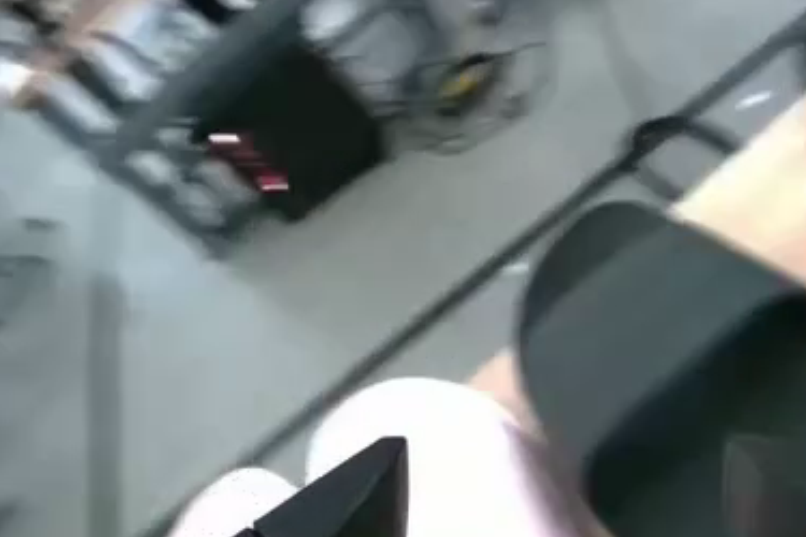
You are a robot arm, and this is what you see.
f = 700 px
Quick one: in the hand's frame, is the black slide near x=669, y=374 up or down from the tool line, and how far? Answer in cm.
down: 2.3 centimeters

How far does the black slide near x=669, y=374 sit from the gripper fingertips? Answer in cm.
9.9 centimeters

